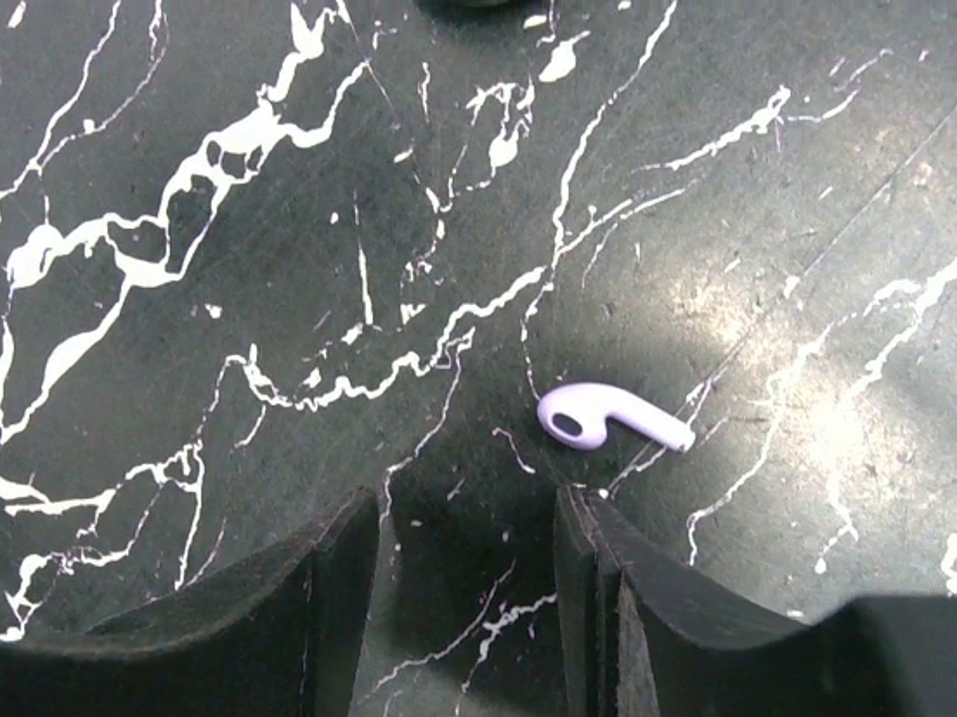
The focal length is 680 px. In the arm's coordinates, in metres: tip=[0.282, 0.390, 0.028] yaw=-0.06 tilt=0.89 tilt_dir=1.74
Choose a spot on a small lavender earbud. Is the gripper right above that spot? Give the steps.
Small lavender earbud: pixel (576, 411)
Going straight down, the gripper lands at: (477, 493)
Error right in the image ≈ 0.025 m
Error up in the image ≈ 0.019 m
Image right, in the arm's axes = (cos(yaw), sin(yaw)) = (cos(-0.06), sin(-0.06)) = (0.998, -0.060)
Image up, in the arm's axes = (-sin(yaw), cos(yaw)) = (0.060, 0.998)
Move = error right * image right + error up * image up = 0.025 * (0.998, -0.060) + 0.019 * (0.060, 0.998) = (0.026, 0.017) m
New position = tip + move = (0.282, 0.390) + (0.026, 0.017) = (0.308, 0.407) m
Length of the move = sqrt(0.026^2 + 0.017^2) = 0.031 m
Lined up (within 0.02 m)? 0.031 >= 0.02, so no
